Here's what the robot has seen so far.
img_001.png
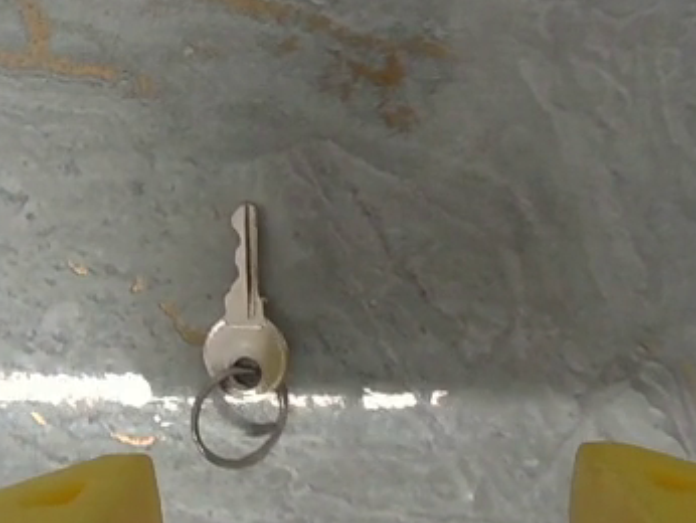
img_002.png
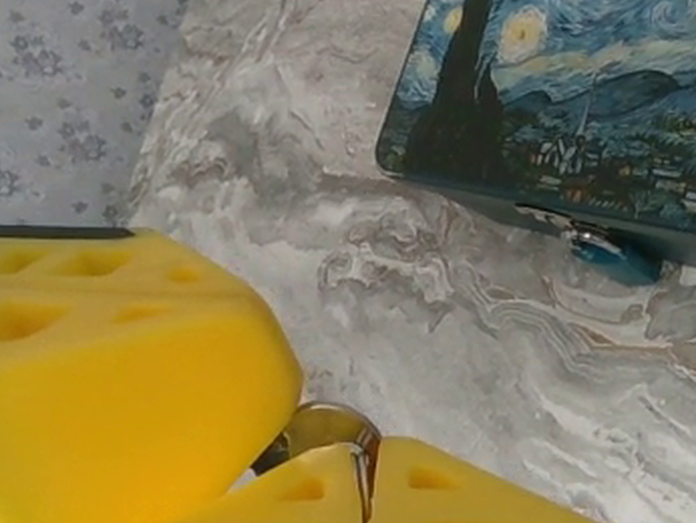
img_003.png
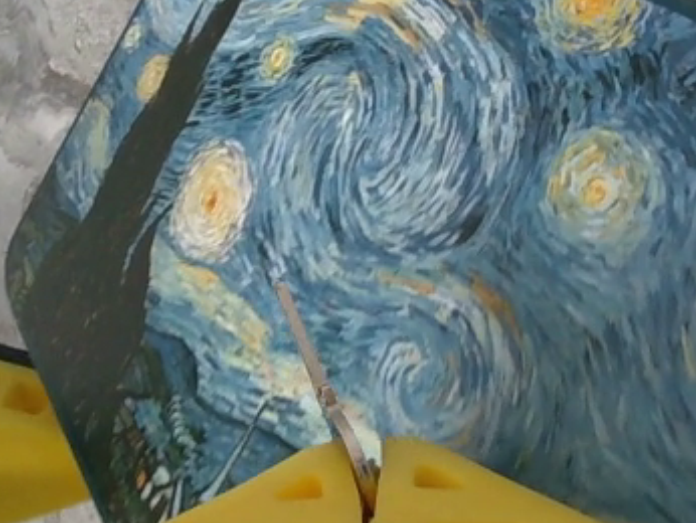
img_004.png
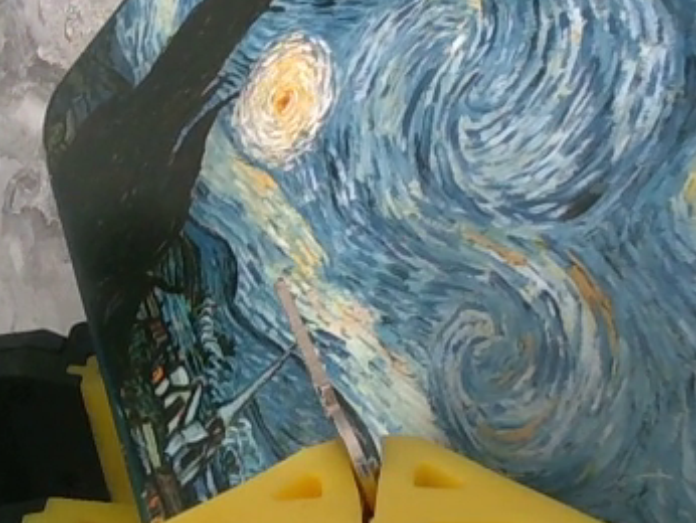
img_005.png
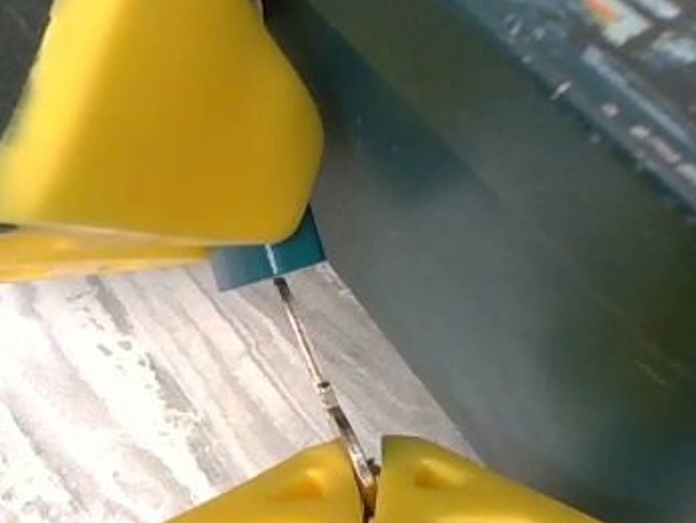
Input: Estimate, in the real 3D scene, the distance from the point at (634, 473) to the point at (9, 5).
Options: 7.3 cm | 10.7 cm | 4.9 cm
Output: 7.3 cm
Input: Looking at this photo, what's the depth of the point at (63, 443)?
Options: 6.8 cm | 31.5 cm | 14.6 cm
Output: 14.6 cm
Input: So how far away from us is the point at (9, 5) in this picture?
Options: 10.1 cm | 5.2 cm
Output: 5.2 cm
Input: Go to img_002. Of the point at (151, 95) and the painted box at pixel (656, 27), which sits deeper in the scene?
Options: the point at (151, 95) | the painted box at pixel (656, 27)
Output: the point at (151, 95)
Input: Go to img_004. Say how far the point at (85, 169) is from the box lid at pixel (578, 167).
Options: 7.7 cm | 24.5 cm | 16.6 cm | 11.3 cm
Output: 11.3 cm
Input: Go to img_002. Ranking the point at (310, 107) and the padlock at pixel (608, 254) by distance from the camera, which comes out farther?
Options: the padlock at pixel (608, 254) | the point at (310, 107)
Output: the point at (310, 107)
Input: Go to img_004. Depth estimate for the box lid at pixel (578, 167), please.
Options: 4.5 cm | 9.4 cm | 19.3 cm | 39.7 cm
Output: 9.4 cm
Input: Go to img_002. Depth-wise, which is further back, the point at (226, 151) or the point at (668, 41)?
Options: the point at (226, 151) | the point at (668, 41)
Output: the point at (226, 151)
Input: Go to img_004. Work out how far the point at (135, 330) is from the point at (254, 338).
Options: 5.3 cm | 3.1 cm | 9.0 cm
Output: 3.1 cm
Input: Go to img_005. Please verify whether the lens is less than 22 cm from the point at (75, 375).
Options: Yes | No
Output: Yes
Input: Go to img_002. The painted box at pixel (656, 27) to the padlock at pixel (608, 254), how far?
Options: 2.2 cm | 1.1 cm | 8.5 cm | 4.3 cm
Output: 8.5 cm
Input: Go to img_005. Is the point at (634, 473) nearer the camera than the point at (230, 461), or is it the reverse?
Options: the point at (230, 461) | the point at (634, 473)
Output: the point at (634, 473)
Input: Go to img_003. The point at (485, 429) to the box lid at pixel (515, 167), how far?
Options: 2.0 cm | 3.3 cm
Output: 3.3 cm
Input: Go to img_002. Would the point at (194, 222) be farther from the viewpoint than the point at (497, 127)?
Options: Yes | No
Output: Yes
